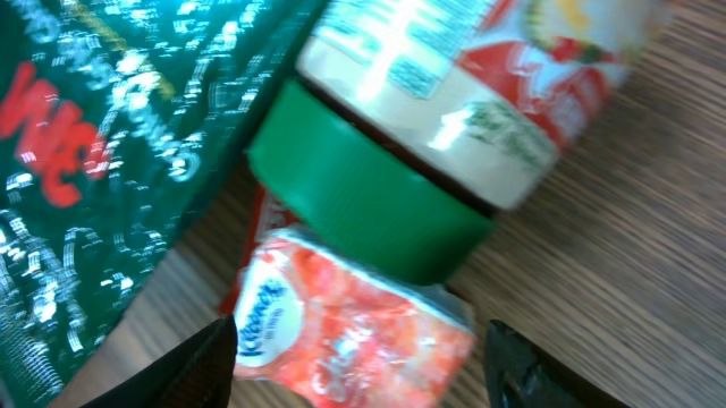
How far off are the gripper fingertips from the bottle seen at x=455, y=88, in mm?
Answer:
65
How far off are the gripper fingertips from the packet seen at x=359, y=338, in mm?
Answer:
22
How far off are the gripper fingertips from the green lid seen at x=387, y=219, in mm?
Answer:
37
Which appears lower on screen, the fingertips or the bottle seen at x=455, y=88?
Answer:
the fingertips
